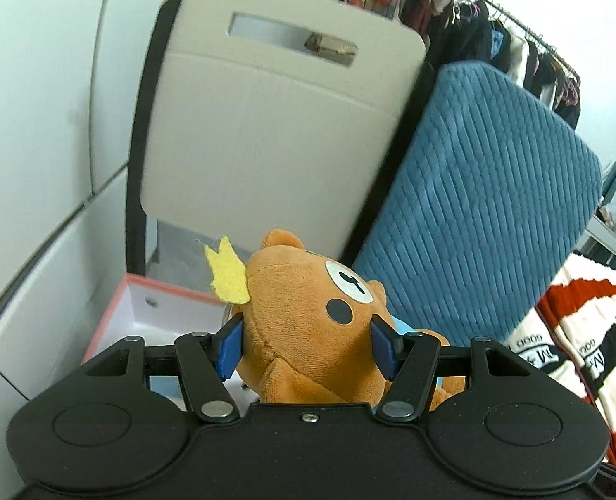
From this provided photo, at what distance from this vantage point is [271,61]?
0.315 meters

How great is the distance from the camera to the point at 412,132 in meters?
0.346

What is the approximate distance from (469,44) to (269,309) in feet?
5.052

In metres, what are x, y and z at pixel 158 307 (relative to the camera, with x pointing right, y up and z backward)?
(-0.239, -0.093, -0.454)

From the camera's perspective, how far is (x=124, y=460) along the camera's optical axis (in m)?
0.040

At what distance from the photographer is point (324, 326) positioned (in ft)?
0.421

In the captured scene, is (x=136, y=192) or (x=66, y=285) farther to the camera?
(x=66, y=285)

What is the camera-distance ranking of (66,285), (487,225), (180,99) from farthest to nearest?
1. (66,285)
2. (487,225)
3. (180,99)

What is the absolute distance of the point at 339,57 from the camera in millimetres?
307

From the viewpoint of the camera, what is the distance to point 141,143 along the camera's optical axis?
37.5cm

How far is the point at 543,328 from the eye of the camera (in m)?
0.542

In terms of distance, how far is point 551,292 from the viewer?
59.2 cm

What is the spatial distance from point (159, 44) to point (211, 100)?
0.113 m

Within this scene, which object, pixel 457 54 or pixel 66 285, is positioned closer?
pixel 66 285

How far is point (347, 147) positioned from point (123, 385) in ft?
1.158

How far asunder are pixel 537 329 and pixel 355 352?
0.651 metres

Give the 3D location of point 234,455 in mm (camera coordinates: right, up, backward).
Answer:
(-13, -38, -47)

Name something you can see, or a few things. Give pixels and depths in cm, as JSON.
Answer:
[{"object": "pink-rimmed white box", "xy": [161, 310], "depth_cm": 45.7}, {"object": "blue ribbed cushion", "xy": [476, 215], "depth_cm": 37.4}, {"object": "brown plush bear", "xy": [310, 315], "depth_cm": 13.0}]
